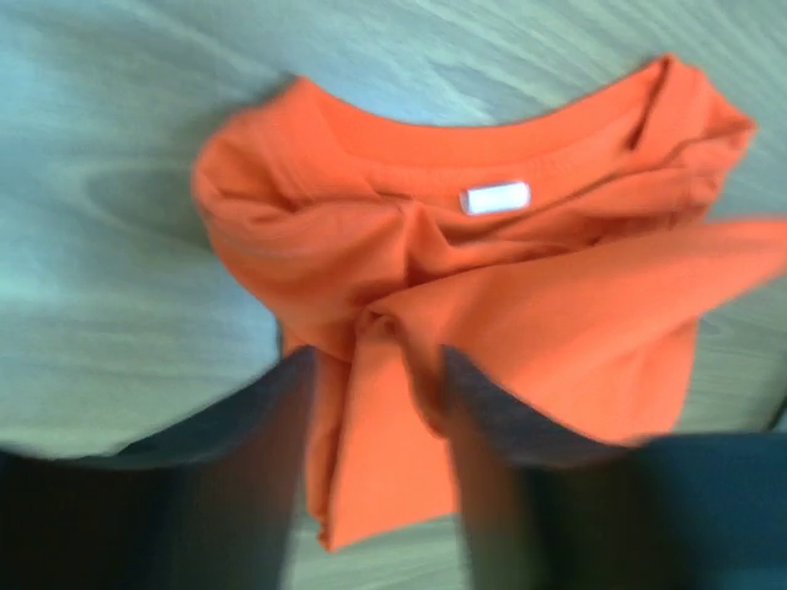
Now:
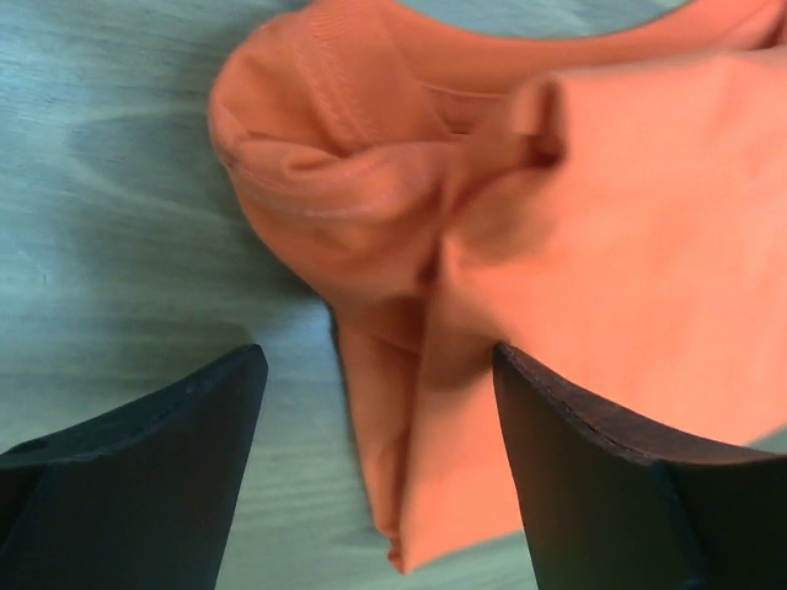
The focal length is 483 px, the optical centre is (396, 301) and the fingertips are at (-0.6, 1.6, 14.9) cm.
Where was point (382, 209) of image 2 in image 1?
[321, 251]
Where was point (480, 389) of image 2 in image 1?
[393, 393]
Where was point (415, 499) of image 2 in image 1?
[342, 486]
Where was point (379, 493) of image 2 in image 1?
[313, 481]
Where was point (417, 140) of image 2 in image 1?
[348, 199]
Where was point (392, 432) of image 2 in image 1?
[326, 427]
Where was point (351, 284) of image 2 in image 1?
[296, 305]
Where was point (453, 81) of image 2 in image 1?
[378, 156]
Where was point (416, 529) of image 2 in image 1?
[342, 512]
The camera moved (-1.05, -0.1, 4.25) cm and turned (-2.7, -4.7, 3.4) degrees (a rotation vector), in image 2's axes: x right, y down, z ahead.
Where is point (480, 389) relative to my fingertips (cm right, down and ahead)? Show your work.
In image 1: (393, 393)
Lens distortion: small
Without the rotation = (393, 393) rotated by (2.7, 4.7, -3.4) degrees = (437, 369)
Shift in x = 437 - 480 = -43 px
Pixels from centre = 437 - 396 = 41 px
Depth = (focal length * move right - pixels from centre * move ahead) / shift = (483 * (-1.05) - 41 * 4.25) / (-43) = (-507.15 - 174.25) / (-43) = -681.4 / (-43) = 15.8 cm
Right of the camera = (x - centre x) * depth / focal length = (480 - 396) * 15.8 / 483 = 2.7 cm
Down from the camera = (y - centre y) * depth / focal length = (389 - 301) * 15.8 / 483 = 2.9 cm
From the fingertips = (right, down, depth) - fingertips = (2.7, 2.9, 15.8) - (-0.6, 1.6, 14.9) = (3.3, 1.3, 0.9) cm
Would the fingertips close on that exact spot? maybe
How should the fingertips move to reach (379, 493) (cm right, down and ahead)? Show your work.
In image 1: (313, 481)
Lens distortion: small
Without the rotation = (313, 481) rotated by (2.7, 4.7, -3.4) degrees = (364, 457)
Shift in y = 457 - 493 = -36 px
Pixels from centre = 457 - 301 = 156 px
Depth = (focal length * move down - pixels from centre * move ahead) / shift = (483 * (-0.1) - 156 * 4.25) / (-36) = (-48.3 - 663) / (-36) = -711.3 / (-36) = 19.8 cm
Right of the camera = (x - centre x) * depth / focal length = (379 - 396) * 19.8 / 483 = -0.7 cm
Down from the camera = (y - centre y) * depth / focal length = (493 - 301) * 19.8 / 483 = 7.9 cm
From the fingertips = (right, down, depth) - fingertips = (-0.7, 7.9, 19.8) - (-0.6, 1.6, 14.9) = (-0.1, 6.3, 4.9) cm
Would the fingertips close on that exact spot? no
